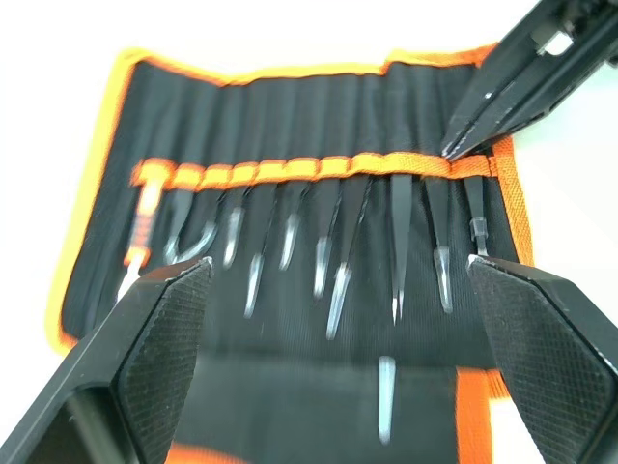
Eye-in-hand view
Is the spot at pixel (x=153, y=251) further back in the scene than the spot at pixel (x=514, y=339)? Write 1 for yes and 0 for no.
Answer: 1
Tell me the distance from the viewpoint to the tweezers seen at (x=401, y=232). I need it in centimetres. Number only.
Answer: 16.4
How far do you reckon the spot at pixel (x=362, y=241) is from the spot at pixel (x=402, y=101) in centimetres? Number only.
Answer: 7.5
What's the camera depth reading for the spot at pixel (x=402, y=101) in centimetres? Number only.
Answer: 18.7
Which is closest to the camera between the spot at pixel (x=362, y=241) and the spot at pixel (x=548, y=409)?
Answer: spot at pixel (x=548, y=409)
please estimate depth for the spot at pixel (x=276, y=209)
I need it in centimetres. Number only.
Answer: 18.0
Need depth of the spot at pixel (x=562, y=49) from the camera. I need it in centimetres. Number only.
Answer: 15.8
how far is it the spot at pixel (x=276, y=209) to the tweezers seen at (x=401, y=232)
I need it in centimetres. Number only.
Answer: 5.8
